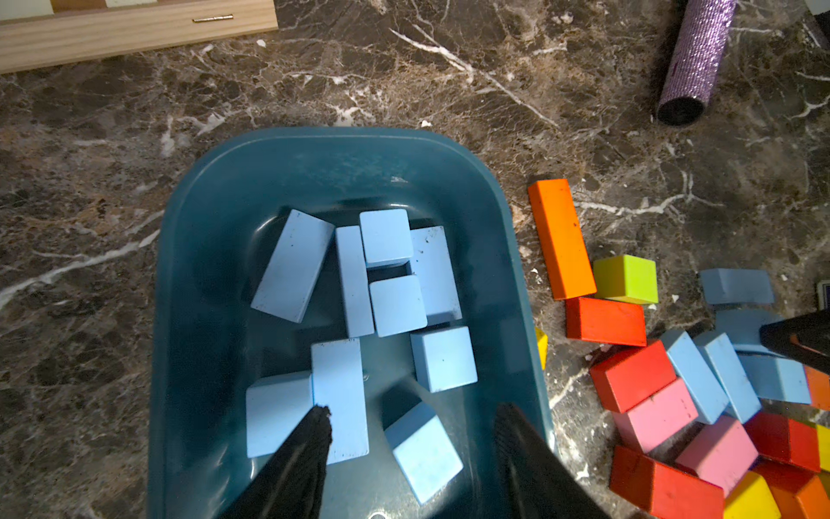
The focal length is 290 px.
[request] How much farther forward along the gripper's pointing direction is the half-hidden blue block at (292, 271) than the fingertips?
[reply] 88 mm
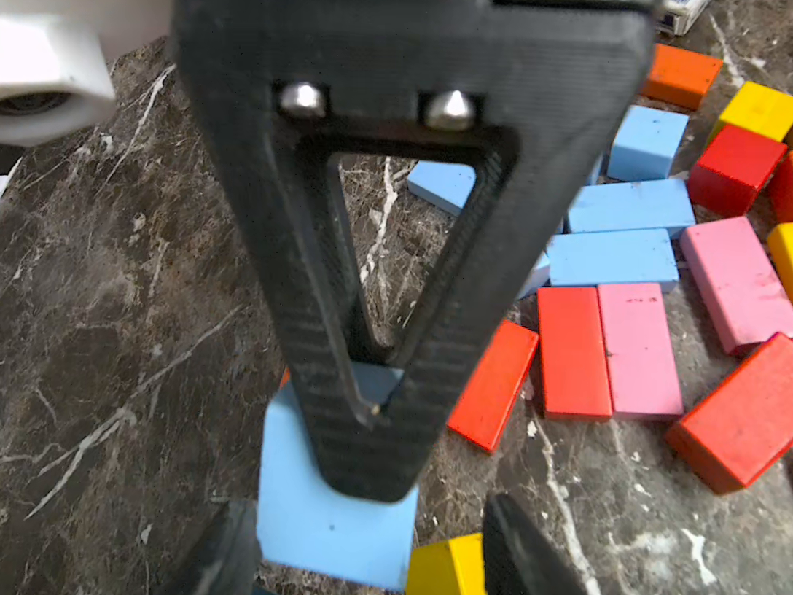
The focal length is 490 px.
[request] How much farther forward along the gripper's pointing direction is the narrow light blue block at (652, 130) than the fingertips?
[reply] 202 mm
